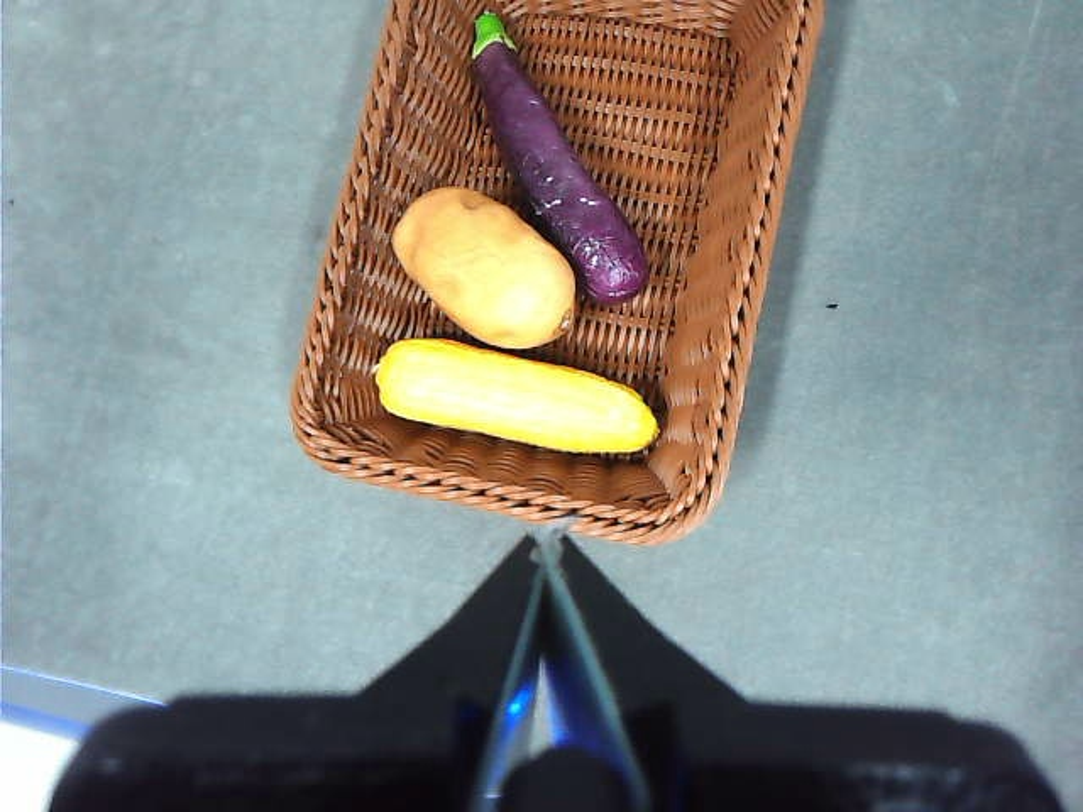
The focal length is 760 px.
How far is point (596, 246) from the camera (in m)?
0.342
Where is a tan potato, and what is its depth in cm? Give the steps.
Pixel: (486, 264)
Edges: (410, 204), (562, 334)
Size in the image = √((562 - 410)² + (334 - 204)²) = 200 px
True size ≈ 9.0 cm
Depth = focal length · true size / size in the image = 760 · 9.0 / 200 = 34.2 cm
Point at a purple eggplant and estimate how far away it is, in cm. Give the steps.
Pixel: (557, 164)
Edges: (516, 181), (570, 147)
Size in the image = √((570 - 516)² + (181 - 147)²) = 64 px
True size ≈ 3.0 cm
Depth = focal length · true size / size in the image = 760 · 3.0 / 64 = 35.6 cm
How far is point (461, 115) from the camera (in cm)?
39.7
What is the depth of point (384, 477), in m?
0.328
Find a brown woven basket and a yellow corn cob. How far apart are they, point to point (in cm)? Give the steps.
Brown woven basket: at (731, 254), depth ≈ 33.4 cm
Yellow corn cob: at (516, 398), depth ≈ 33.9 cm
Offset in the image plane ≈ 11.3 cm
Depth offset = 33.9 - 33.4 = 0.5 cm
Total distance = √(offset in the image plane² + depth offset²) = √(11.3² + 0.5²) = 11.3 cm
